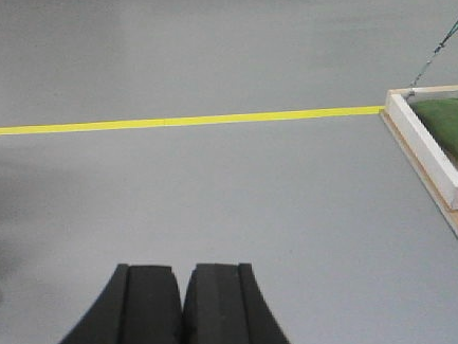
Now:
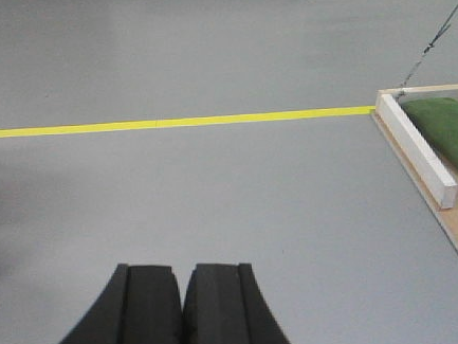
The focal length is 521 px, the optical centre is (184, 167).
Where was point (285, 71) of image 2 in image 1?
[293, 70]
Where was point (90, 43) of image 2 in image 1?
[98, 42]
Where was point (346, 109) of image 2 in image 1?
[355, 109]
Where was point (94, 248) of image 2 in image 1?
[102, 245]
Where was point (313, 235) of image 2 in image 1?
[321, 235]
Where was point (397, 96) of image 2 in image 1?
[406, 96]
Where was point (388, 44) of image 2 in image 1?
[398, 44]
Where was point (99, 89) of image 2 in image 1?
[108, 87]
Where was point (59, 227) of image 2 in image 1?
[67, 224]
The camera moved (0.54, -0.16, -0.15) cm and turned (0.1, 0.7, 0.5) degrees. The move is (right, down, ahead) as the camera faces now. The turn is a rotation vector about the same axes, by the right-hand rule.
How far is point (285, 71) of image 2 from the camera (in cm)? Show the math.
Same point in image 1: (293, 70)
Lens distortion: small
Corrected for the turn = (293, 70) rotated by (-0.1, -0.7, -0.5) degrees = (285, 70)
Parallax in y = 70 - 71 = -1 px, too small to triangulate
Depth by eye: about 217.8 cm
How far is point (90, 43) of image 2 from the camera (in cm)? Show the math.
Same point in image 1: (98, 42)
Lens distortion: small
Corrected for the turn = (98, 42) rotated by (-0.1, -0.7, -0.5) degrees = (90, 43)
Parallax in x = 90 - 90 = 0 px, too small to triangulate
Depth by eye: about 255.1 cm
